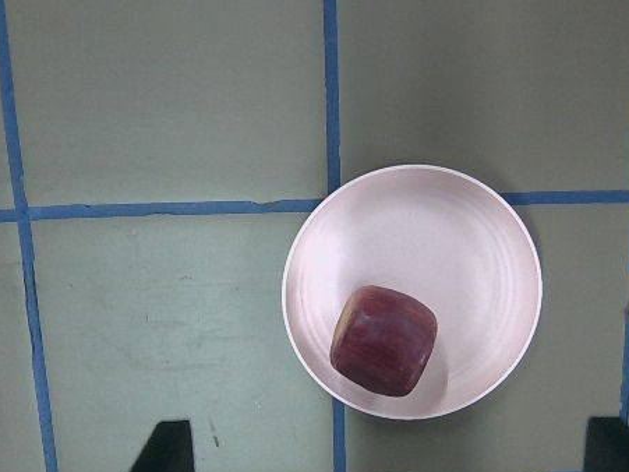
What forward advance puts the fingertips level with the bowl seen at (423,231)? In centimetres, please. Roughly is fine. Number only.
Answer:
36
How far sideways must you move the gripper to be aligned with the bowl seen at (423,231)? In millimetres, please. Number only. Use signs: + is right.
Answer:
45
